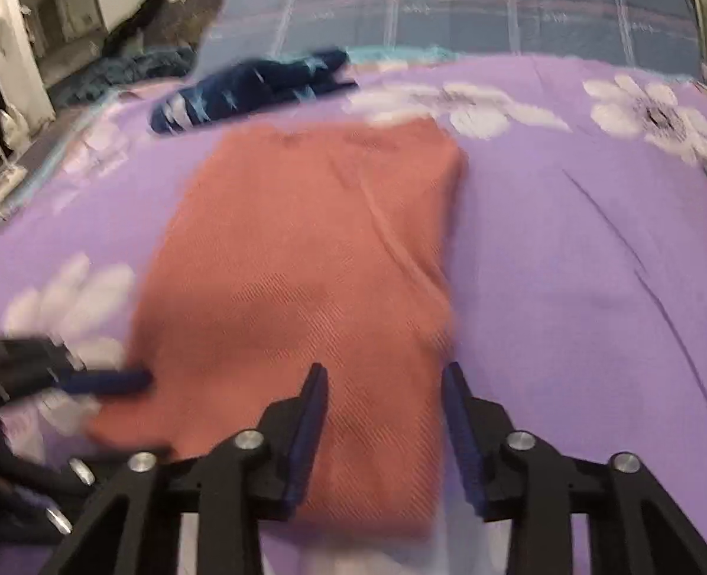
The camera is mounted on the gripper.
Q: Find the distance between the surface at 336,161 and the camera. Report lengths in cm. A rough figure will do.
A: 24 centimeters or so.
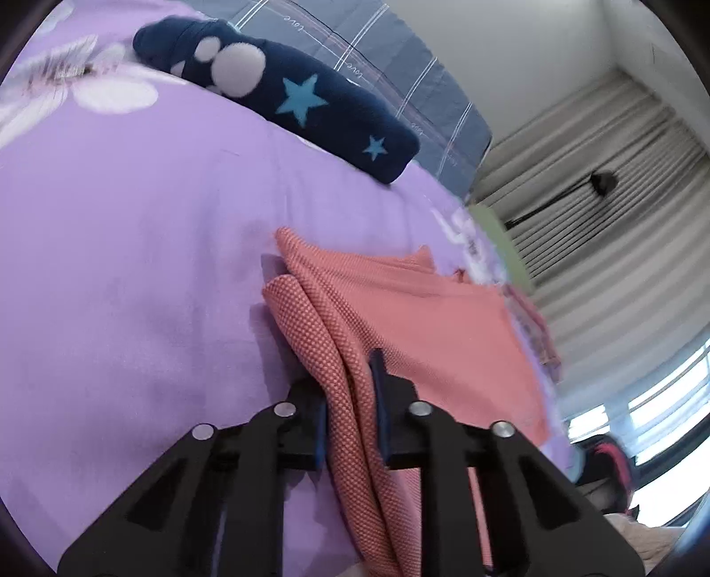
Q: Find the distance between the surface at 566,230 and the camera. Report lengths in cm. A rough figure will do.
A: 106 centimeters or so.
